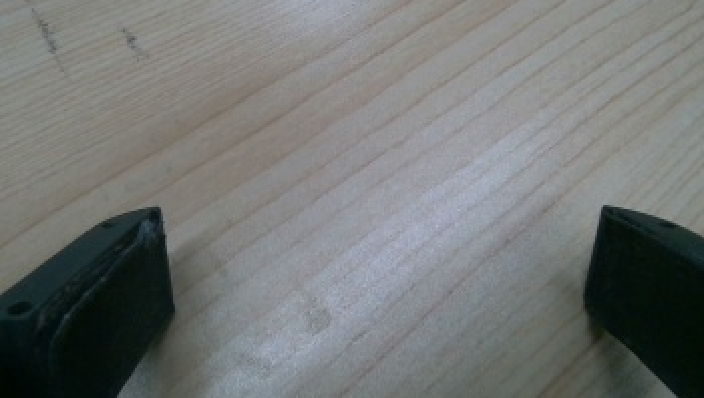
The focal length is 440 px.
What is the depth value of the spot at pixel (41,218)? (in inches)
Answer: approx. 4.2 in
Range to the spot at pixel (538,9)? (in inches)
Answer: approx. 5.7 in
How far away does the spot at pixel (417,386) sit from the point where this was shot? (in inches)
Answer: approx. 3.6 in
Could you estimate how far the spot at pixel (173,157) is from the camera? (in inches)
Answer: approx. 4.6 in
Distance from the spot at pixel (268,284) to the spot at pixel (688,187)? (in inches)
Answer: approx. 4.3 in
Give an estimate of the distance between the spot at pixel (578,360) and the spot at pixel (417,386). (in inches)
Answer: approx. 1.4 in
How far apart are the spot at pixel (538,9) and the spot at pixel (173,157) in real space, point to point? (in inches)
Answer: approx. 4.9 in
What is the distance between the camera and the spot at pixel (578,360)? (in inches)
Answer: approx. 3.7 in
